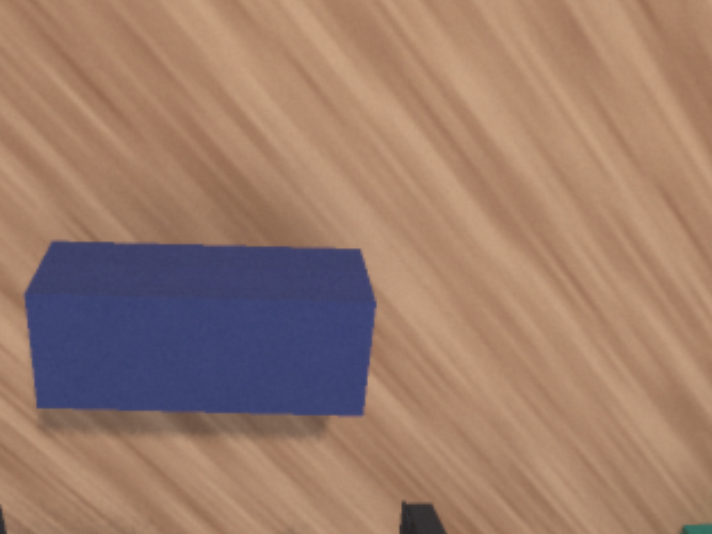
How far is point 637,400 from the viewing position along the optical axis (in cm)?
22.9

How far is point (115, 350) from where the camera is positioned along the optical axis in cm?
17.1

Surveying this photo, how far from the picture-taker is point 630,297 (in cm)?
21.3

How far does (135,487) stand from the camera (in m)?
0.22

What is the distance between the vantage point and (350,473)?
0.23 meters

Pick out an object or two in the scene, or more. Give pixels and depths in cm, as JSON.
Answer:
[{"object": "block", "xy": [201, 329], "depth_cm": 17.1}]

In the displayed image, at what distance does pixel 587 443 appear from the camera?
23.4cm

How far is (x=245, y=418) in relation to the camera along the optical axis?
21.7 cm
